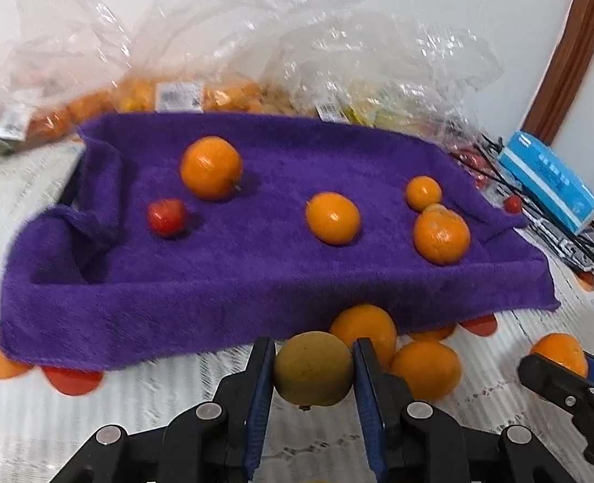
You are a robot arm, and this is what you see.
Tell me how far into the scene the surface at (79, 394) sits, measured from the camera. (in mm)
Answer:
I'd estimate 116 millimeters.
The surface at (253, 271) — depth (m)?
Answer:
It's roughly 0.190 meters from the lens.
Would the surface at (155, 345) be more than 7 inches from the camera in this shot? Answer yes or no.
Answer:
no
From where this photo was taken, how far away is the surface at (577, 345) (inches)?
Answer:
Somewhere near 5.1 inches.
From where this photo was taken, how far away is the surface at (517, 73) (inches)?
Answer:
Roughly 18.8 inches from the viewpoint.
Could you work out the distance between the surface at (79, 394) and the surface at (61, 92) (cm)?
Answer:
I'd say 25.0 centimeters.
